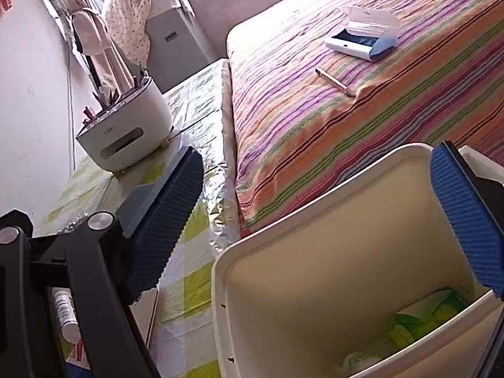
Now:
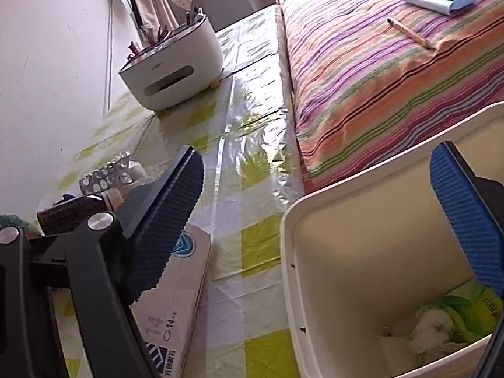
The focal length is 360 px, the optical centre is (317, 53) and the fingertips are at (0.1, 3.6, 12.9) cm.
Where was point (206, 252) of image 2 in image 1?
[154, 298]
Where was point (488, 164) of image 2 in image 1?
[402, 202]
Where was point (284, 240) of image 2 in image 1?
[215, 283]
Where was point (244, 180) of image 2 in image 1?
[187, 233]
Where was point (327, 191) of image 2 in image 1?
[254, 237]
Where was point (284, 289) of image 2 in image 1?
[214, 326]
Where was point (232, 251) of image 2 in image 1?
[176, 296]
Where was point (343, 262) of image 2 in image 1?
[276, 299]
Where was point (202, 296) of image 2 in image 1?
[152, 336]
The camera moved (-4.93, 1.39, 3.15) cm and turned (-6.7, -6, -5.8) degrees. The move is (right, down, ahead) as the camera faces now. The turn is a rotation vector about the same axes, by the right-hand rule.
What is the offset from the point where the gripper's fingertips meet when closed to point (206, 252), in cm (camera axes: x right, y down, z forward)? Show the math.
Same point in image 1: (154, 298)
Lens distortion: too large to triangulate
Estimated depth: about 23.8 cm
Right of the camera: about -8.5 cm
Down from the camera: about 15.4 cm
From the fingertips = (right, down, depth) - fingertips = (-8.5, 15.4, 23.8) - (0.1, 3.6, 12.9) = (-8.6, 11.8, 10.9) cm
Between the fingers? no
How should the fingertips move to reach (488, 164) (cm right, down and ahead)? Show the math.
Same point in image 1: (402, 202)
Lens distortion: too large to triangulate
Estimated depth: about 27.2 cm
Right of the camera: about 14.7 cm
Down from the camera: about 9.5 cm
From the fingertips = (right, down, depth) - fingertips = (14.7, 9.5, 27.2) - (0.1, 3.6, 12.9) = (14.6, 5.9, 14.3) cm
Between the fingers? no
